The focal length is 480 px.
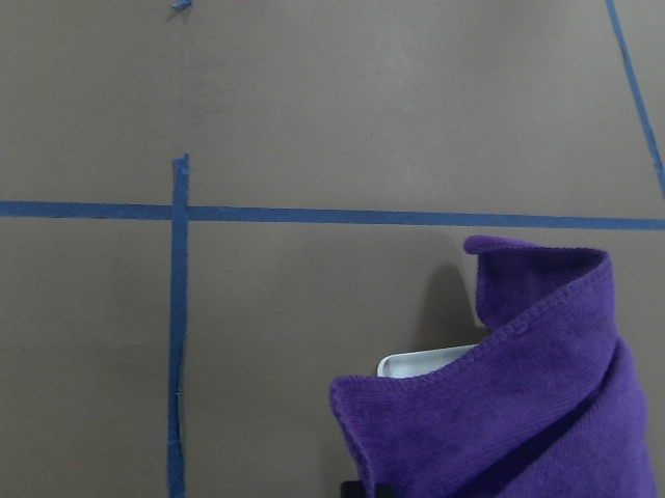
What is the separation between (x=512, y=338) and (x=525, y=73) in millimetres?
287

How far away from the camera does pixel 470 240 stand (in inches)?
12.98

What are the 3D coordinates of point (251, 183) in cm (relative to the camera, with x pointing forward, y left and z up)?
(32.4, 5.4, 4.6)

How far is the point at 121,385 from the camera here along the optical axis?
0.27 m

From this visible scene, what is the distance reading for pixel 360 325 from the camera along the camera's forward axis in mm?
315

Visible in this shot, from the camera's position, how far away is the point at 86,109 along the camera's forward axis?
31.0cm

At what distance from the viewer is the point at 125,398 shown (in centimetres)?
27.0

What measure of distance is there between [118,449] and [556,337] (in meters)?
0.23

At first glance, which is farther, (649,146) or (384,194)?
(649,146)

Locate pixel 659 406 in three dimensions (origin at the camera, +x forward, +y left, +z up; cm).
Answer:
(35.2, -23.9, -11.3)

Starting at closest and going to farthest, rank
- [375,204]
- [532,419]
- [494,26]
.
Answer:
[532,419]
[375,204]
[494,26]

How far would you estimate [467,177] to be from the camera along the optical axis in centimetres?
36.8

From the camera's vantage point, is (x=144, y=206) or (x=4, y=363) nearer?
(x=4, y=363)

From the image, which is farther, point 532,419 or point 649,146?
point 649,146

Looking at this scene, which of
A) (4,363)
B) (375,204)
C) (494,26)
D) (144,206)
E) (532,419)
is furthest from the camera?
(494,26)

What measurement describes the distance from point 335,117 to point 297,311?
146 mm

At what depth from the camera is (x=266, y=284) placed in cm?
30.7

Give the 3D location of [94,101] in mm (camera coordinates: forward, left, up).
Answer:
(313, 155, 98)

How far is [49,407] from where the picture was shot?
0.852ft

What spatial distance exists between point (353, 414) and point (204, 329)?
0.13 metres

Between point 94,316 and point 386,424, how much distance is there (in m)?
0.18

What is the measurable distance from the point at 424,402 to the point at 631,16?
0.47 metres

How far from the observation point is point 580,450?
8.17 inches
